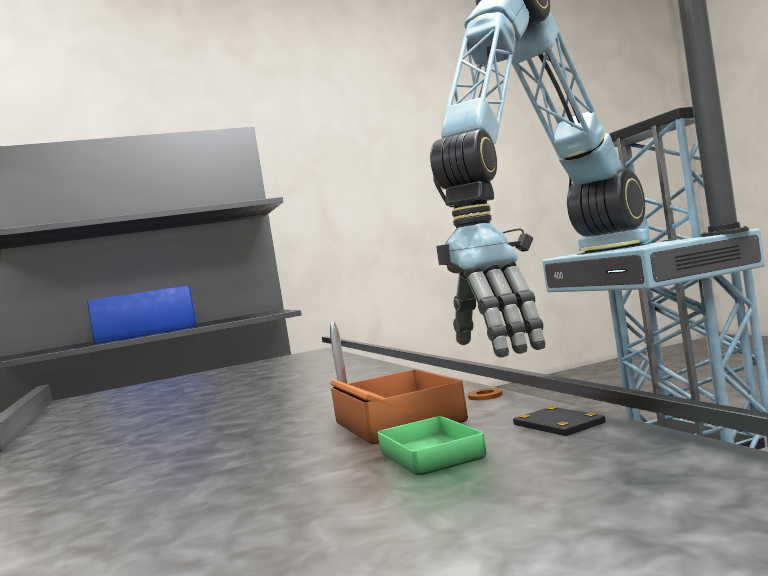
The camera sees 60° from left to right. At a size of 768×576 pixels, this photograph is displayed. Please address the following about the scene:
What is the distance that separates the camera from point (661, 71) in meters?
6.292

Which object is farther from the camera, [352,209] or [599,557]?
[352,209]

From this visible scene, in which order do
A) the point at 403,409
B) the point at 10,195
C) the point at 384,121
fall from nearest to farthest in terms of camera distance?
the point at 403,409 < the point at 10,195 < the point at 384,121

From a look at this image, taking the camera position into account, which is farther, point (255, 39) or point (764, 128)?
point (764, 128)

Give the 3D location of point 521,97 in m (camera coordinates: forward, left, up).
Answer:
(5.782, -1.187, 1.644)

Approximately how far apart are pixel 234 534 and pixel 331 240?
446.2cm

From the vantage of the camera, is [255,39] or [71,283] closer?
[71,283]

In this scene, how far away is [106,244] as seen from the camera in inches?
148.50

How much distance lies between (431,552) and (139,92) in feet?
15.618

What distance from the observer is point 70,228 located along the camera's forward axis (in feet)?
10.512

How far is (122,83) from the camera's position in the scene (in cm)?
471.3

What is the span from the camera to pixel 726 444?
82.3cm

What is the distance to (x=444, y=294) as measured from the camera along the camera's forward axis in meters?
5.496

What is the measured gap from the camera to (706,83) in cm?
134.6

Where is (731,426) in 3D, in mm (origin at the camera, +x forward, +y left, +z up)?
(798, -414, -165)

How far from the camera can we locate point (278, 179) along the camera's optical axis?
5063 millimetres

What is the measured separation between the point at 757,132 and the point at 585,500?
6.020 m

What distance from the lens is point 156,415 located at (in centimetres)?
170.1

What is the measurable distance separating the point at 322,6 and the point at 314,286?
7.151ft

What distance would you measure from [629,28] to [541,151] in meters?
1.539

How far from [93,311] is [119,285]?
474 mm

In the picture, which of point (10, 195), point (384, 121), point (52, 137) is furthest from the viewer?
point (384, 121)

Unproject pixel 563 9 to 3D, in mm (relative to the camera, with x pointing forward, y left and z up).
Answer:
(5947, -1593, 2472)
